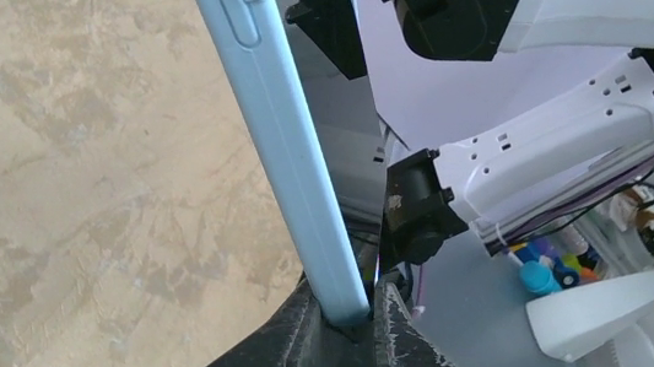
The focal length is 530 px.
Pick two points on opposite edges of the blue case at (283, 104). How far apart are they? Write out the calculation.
Actual size ~ 1.1 cm
Edge pixels: (246, 120), (305, 96)
Size in pixels = sqrt((305 - 246)**2 + (120 - 96)**2) = 64 px
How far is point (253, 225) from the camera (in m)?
0.502
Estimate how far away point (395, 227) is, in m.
0.492
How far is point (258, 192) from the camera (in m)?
0.532
